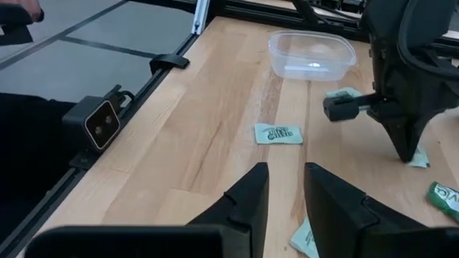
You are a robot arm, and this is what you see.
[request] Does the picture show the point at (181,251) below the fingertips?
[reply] yes
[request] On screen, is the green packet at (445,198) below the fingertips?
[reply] yes
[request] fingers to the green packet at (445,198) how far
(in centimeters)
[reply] 27.8
